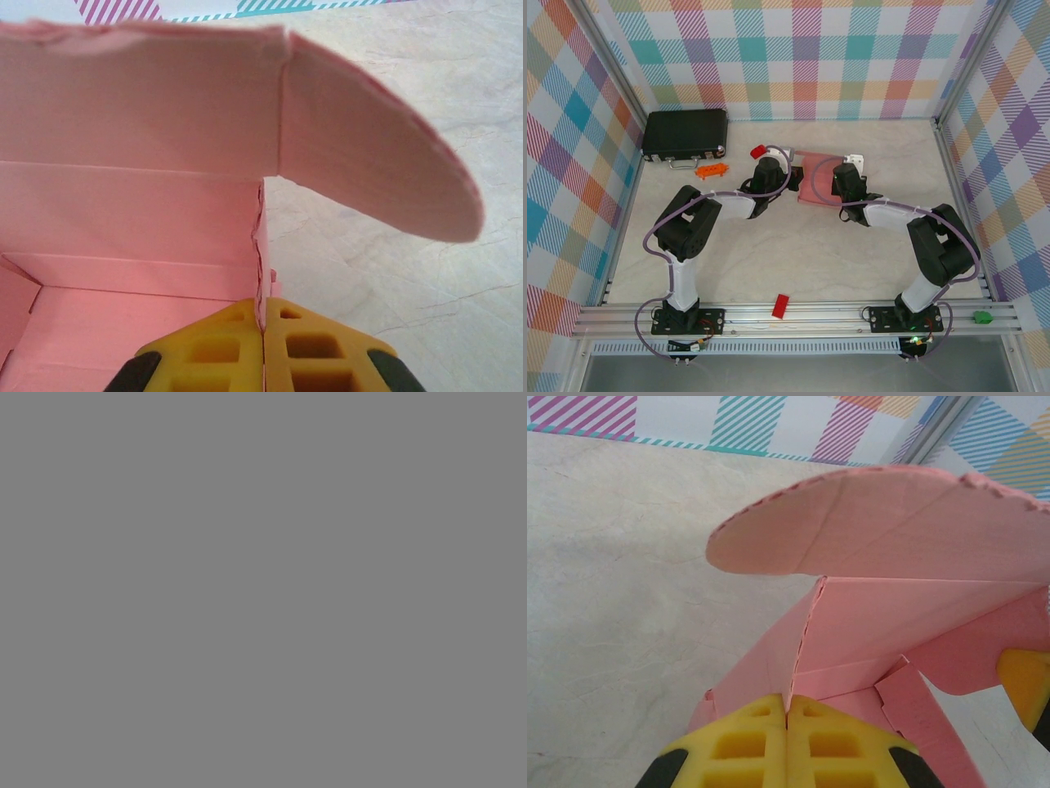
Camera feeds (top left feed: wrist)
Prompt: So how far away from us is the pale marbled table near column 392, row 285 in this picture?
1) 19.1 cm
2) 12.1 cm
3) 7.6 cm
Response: 1) 19.1 cm

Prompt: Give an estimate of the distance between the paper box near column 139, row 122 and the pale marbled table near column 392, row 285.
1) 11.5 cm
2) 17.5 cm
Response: 2) 17.5 cm

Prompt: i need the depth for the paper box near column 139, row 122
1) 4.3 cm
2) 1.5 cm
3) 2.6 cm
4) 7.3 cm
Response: 4) 7.3 cm

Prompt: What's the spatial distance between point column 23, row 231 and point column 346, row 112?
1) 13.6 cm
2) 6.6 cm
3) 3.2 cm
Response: 1) 13.6 cm

